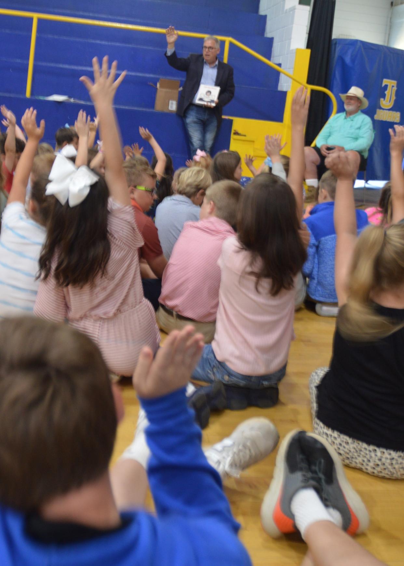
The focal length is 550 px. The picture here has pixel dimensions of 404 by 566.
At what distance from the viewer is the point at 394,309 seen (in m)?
1.65

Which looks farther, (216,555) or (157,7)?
(157,7)

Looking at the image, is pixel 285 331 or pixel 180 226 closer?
pixel 285 331

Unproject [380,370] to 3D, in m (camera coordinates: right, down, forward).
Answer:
(0.54, 0.26, 1.66)

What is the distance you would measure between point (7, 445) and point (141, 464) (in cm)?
68

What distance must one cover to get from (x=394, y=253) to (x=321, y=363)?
3.93 feet

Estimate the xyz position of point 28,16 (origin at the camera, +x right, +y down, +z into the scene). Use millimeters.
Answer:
(-1979, -3046, 6301)

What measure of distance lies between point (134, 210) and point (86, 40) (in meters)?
4.92

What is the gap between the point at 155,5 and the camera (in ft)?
25.3

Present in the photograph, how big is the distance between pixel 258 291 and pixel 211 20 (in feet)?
22.5

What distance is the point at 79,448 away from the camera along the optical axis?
22.8 inches

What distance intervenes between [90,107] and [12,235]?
4.35 m

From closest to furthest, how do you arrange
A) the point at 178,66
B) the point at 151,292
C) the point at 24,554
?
1. the point at 24,554
2. the point at 151,292
3. the point at 178,66

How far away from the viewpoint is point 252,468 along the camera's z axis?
181 cm

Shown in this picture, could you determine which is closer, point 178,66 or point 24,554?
point 24,554

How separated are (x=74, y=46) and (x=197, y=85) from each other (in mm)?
1935

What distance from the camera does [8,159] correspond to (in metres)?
3.18

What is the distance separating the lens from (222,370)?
7.08 feet

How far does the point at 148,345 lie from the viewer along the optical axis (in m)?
2.24

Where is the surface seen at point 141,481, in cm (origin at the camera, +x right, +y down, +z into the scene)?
(-13, 41, 115)

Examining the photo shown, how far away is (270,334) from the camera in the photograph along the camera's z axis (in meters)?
2.13

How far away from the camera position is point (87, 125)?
2.77 m

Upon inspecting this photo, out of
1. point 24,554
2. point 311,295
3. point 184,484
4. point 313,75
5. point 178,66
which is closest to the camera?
point 24,554
